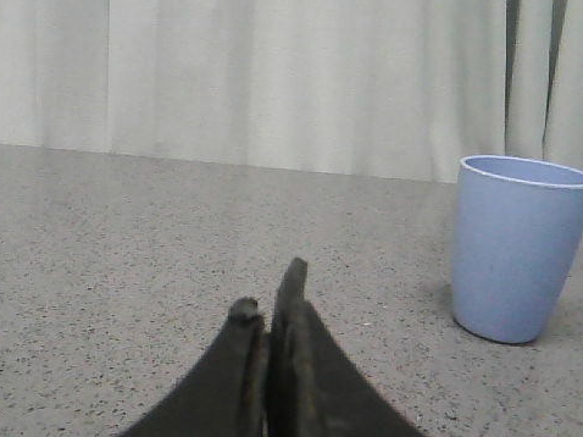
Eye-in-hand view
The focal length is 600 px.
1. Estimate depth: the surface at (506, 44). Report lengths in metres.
0.740 metres
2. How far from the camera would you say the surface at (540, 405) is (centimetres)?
31.6 centimetres
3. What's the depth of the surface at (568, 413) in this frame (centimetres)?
31.2 centimetres
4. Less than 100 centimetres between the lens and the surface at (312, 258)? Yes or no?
yes
